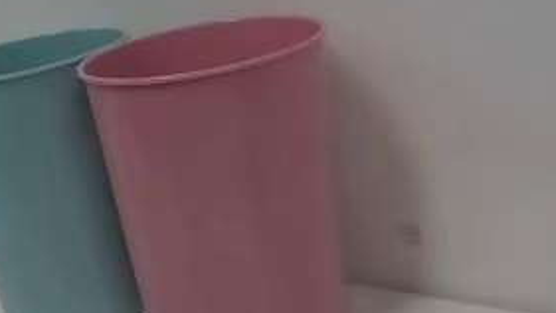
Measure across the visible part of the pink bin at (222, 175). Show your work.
Actual size ≈ 14.3 cm
Edges: (122, 224), (333, 187)
Size in the image = √((333 - 122)² + (224 - 187)²) = 214 px
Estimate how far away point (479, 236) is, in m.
0.561
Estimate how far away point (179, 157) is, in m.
0.471
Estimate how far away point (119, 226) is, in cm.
60.3
